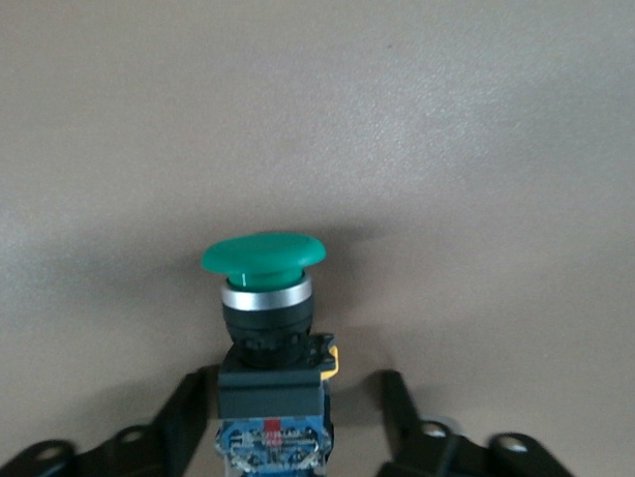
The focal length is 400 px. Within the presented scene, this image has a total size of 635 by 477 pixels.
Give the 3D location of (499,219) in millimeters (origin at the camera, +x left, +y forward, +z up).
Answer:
(-64, 140, 7)

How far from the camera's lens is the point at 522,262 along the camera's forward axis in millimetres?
142

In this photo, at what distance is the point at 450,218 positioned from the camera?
14.0 centimetres

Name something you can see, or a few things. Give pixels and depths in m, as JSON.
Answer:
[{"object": "button", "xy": [268, 338], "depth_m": 0.119}]

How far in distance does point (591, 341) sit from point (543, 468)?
73 millimetres

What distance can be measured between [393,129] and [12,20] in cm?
13.2

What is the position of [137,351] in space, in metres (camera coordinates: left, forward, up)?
(0.066, 0.146, -0.041)

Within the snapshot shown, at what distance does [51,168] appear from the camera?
0.139m

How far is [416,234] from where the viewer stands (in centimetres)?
14.1

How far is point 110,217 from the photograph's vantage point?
0.461 feet

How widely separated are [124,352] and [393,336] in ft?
0.324

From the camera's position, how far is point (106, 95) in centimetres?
13.6

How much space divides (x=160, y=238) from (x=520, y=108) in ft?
0.434

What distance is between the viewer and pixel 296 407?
0.119m

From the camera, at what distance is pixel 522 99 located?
0.135 m
